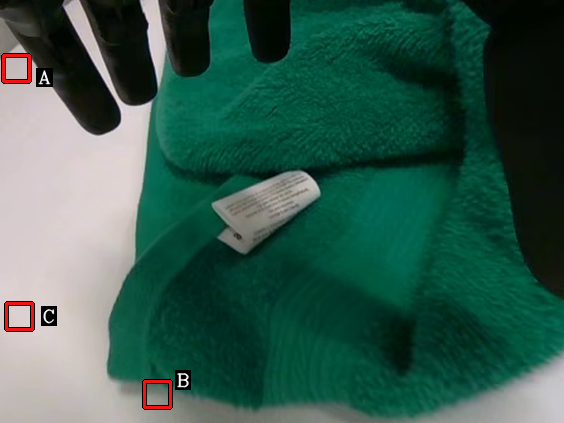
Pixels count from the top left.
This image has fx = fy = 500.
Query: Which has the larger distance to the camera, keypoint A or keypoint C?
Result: Keypoint A.
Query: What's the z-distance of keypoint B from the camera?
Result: 20.8 cm.
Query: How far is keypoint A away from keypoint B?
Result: 44.4 cm.
